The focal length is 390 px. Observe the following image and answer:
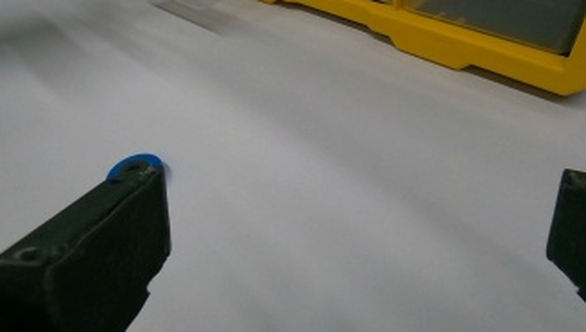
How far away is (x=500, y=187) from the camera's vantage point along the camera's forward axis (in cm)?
18.4

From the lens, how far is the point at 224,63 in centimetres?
29.4

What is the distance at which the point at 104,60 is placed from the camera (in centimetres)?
31.8

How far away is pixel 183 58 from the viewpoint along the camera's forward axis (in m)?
0.306

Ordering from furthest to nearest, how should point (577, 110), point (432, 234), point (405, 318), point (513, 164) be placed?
point (577, 110), point (513, 164), point (432, 234), point (405, 318)

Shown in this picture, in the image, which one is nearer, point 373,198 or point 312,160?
point 373,198

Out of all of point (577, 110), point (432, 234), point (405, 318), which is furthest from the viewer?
point (577, 110)

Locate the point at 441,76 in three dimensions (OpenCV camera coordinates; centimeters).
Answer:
(10.0, -6.0, 25.4)

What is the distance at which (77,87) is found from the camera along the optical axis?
0.293 meters

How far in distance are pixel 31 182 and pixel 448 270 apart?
22.4 cm

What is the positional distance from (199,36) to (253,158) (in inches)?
6.40

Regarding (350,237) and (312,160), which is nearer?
(350,237)

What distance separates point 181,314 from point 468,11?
23.8cm

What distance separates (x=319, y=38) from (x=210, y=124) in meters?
0.121

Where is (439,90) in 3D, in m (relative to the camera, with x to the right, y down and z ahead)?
(0.095, -0.048, 0.243)

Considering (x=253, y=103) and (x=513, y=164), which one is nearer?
(x=513, y=164)

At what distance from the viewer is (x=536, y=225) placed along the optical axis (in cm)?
16.8

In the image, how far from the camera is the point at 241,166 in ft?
0.710

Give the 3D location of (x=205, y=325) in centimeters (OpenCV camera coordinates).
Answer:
(-3.4, 6.2, 15.7)

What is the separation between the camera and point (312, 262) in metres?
0.170

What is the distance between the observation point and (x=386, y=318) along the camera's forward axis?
14.9 cm

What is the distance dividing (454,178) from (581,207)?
0.117 m

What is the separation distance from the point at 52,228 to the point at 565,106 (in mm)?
255
